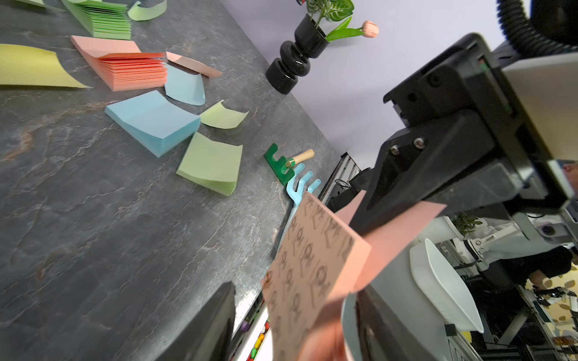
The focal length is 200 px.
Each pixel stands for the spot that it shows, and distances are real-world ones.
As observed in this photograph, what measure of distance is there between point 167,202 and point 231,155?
10.6 cm

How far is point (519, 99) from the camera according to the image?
0.280 feet

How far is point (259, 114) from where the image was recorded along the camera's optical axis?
472 mm

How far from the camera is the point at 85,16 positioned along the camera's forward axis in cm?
27.5

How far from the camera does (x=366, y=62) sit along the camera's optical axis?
60.5 cm

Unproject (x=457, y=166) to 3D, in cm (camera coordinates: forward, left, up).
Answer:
(8.6, -7.0, 0.5)

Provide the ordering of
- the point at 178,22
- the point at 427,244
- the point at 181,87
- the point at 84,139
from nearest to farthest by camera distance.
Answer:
the point at 84,139 < the point at 181,87 < the point at 178,22 < the point at 427,244

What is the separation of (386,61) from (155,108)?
60.3 centimetres

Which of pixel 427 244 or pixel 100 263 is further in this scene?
pixel 427 244

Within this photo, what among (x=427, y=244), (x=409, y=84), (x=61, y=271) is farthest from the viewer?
(x=427, y=244)

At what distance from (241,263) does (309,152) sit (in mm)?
297

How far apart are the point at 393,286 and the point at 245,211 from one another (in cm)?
41.3

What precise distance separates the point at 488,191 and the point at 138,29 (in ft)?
1.64

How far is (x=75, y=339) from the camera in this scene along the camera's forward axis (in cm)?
15.0

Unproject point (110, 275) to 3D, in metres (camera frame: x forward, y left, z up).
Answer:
(0.179, 0.160, -0.080)

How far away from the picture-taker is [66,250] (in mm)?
169

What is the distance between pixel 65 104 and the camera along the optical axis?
221 millimetres

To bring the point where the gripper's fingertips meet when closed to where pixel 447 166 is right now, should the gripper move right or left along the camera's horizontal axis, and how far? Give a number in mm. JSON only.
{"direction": "right", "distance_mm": 66}

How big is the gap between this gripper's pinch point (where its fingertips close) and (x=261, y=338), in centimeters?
19.4

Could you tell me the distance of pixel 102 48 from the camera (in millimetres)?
272

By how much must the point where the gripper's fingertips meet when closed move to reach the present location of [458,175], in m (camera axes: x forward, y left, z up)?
(-0.008, -0.071, 0.051)

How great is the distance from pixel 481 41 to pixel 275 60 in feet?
1.90

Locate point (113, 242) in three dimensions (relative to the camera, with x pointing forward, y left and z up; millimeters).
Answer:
(191, 167, -57)

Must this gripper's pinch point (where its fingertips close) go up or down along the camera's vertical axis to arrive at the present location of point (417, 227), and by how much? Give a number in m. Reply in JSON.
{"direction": "up", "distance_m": 0.031}

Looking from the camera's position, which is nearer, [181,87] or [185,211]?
[185,211]

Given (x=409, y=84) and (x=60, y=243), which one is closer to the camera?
(x=409, y=84)

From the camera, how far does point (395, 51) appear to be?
574mm
